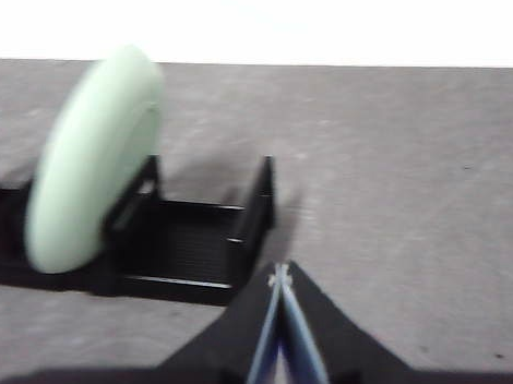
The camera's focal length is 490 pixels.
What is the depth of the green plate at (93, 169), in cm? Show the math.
Physical size ~ 17.9 cm
Opposite edges: (33, 266), (148, 58)
Size in pixels = sqrt((148 - 33)**2 + (266 - 58)**2) = 238 px
Depth = focal length * physical size / size in pixels = 490 * 17.9 / 238 = 36.9 cm
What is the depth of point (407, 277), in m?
0.423
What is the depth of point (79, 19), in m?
0.847
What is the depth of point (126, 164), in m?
0.397
